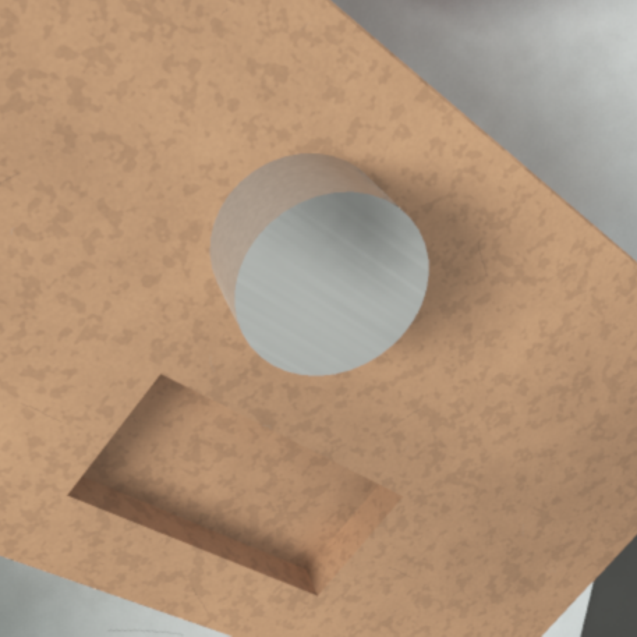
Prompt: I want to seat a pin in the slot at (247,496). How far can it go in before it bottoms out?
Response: 0.8 cm

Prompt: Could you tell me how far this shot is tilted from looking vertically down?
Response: 34°

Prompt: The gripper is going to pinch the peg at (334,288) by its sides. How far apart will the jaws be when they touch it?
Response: 3.1 cm

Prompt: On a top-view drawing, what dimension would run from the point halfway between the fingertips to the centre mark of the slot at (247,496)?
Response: 3.4 cm

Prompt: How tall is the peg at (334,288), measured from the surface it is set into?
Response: 1.7 cm

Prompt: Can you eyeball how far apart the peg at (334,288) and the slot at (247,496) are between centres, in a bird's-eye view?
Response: 5.2 cm

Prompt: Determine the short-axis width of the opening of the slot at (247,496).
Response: 2.8 cm

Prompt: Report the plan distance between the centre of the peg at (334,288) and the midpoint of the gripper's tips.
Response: 2.3 cm

